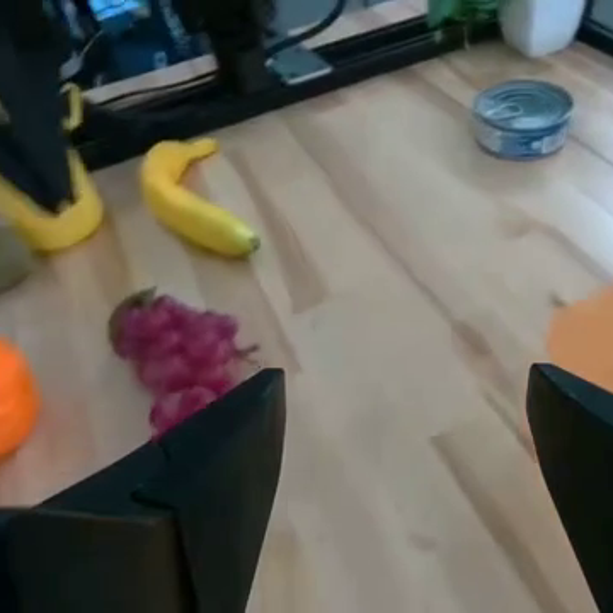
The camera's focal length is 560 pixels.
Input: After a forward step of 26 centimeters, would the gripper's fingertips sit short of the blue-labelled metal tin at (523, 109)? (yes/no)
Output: Yes
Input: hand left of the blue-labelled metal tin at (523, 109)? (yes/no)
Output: Yes
